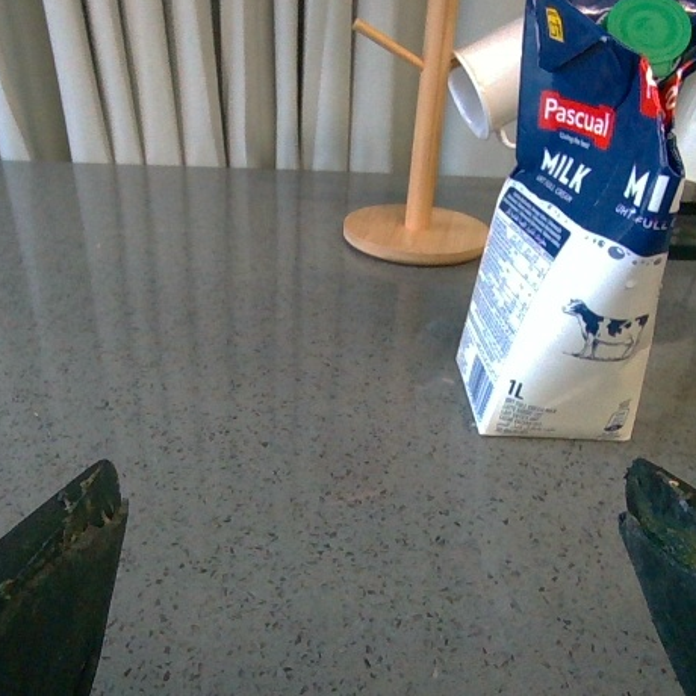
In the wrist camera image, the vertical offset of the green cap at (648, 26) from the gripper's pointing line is 0.060 m up.
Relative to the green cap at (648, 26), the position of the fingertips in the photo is lower.
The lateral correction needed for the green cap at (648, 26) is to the right.
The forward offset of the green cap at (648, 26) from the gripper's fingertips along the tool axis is 0.164 m.
